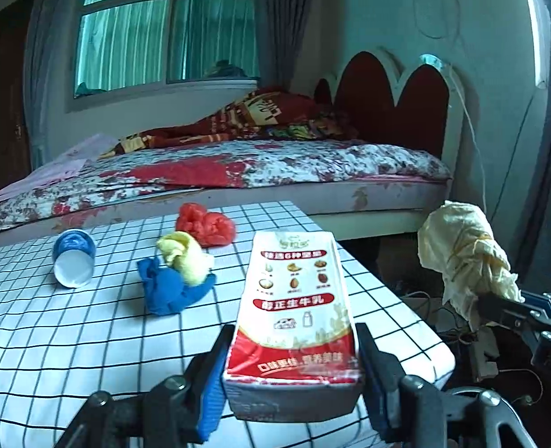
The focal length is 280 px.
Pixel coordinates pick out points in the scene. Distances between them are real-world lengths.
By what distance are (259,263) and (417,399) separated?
100 mm

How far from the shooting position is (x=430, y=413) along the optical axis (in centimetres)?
5.0

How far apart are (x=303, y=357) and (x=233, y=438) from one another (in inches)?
5.33

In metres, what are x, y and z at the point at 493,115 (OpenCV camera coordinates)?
(0.762, -0.430, 0.696)

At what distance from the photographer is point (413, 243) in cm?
99.8

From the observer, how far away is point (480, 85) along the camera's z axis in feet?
2.346

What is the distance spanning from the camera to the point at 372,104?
4.314 ft

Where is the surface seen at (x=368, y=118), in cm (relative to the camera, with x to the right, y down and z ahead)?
(49.5, -59.3, 136.3)

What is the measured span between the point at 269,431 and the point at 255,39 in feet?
7.494

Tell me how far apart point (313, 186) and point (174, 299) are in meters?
0.554

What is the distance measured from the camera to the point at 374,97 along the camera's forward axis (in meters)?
1.292

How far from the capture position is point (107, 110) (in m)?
1.648

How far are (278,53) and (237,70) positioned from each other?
1.426 feet

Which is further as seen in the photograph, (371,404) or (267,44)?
(267,44)

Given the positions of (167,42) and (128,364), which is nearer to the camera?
(128,364)

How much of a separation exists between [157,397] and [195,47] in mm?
2415

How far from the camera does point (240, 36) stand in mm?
1927

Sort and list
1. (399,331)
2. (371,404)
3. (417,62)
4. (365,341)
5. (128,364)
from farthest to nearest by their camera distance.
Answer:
(417,62) > (399,331) > (128,364) > (365,341) > (371,404)

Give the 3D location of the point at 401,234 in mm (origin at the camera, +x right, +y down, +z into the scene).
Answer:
(491, 29, 993)

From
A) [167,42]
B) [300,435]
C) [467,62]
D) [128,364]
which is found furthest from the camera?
[167,42]

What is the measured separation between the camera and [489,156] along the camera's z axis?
748 mm

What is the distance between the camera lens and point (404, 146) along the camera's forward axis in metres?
1.124

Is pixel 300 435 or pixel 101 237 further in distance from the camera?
pixel 101 237
